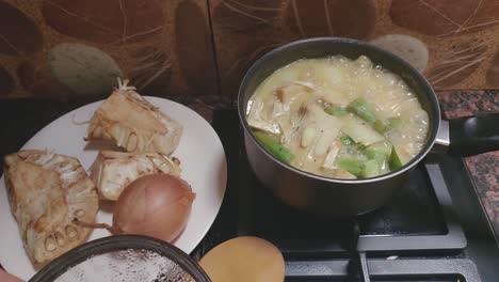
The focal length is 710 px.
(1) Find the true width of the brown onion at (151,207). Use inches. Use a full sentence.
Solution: From the image, the width of the brown onion at (151,207) is estimated at 2.3 in.
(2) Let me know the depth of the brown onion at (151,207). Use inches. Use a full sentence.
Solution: The brown onion at (151,207) has a depth from the camera of 24.8 in.
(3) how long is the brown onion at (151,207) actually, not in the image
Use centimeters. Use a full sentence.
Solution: The maximum extent of the brown onion at (151,207) is roughly 11.0 cm.
